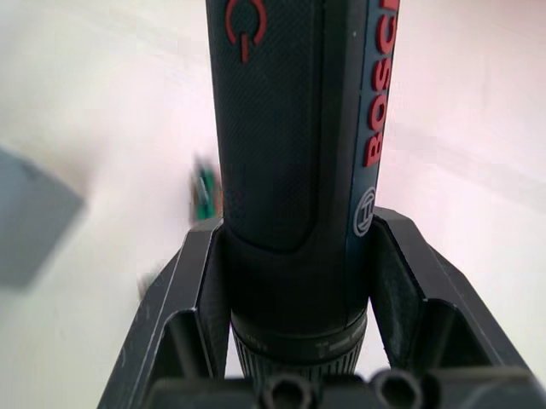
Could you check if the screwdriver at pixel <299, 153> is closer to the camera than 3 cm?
No.

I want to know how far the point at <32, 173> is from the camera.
Approximately 18.9 cm.

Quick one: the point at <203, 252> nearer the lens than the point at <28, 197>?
Yes.

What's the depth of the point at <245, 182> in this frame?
Approximately 6.8 cm.

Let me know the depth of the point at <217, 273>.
Approximately 7.5 cm.

